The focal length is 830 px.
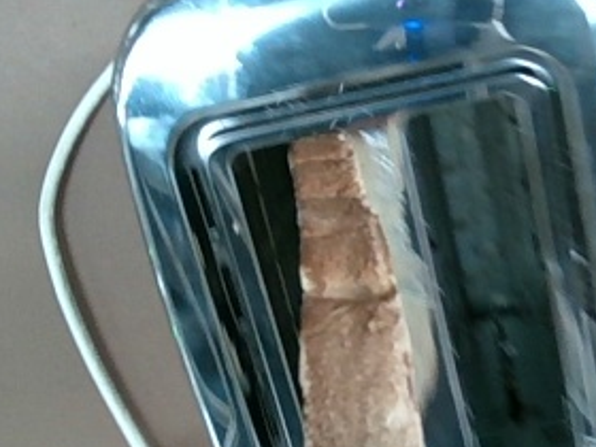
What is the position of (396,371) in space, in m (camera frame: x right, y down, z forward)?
(0.017, 0.025, 0.139)

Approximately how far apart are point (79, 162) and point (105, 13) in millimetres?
77

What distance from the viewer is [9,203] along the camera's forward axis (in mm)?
458

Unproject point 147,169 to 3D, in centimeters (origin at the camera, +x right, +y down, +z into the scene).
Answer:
(-4.3, -1.6, 25.1)

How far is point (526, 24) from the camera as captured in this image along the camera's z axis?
22.3 cm

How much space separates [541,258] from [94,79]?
0.267 metres

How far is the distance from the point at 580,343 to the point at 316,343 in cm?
13.8

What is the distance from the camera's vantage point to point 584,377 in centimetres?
25.5

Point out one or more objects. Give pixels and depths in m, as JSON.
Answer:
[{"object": "slice", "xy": [360, 333], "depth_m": 0.142}]

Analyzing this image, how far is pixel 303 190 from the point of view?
168 mm

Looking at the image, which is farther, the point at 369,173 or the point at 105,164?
the point at 105,164

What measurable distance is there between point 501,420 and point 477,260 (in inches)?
2.28

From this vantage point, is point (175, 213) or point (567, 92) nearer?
point (567, 92)

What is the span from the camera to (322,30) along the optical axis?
230 millimetres

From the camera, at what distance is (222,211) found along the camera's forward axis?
0.831ft

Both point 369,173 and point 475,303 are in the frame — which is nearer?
point 369,173

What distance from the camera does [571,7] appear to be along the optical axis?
221mm

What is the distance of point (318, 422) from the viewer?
13.8cm
